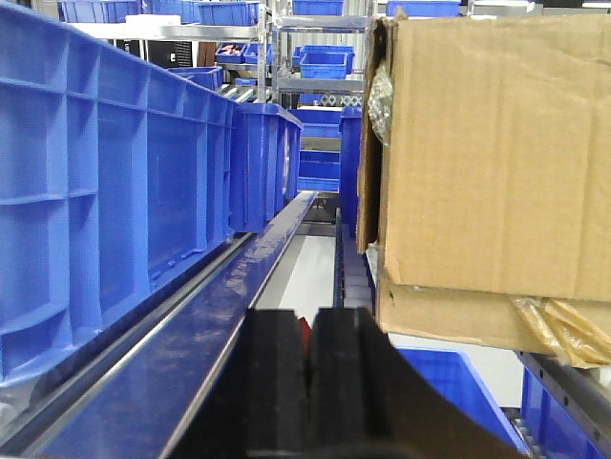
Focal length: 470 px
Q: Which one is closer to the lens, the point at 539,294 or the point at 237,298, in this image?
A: the point at 539,294
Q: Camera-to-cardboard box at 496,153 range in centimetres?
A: 26.7 centimetres
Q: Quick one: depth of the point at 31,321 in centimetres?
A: 21.7 centimetres
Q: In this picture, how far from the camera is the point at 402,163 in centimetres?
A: 27.7 centimetres
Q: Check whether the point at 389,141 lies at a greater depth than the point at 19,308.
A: yes
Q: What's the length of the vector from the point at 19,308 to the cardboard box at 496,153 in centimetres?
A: 25.4 centimetres
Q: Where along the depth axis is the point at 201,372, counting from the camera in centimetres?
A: 28.4 centimetres
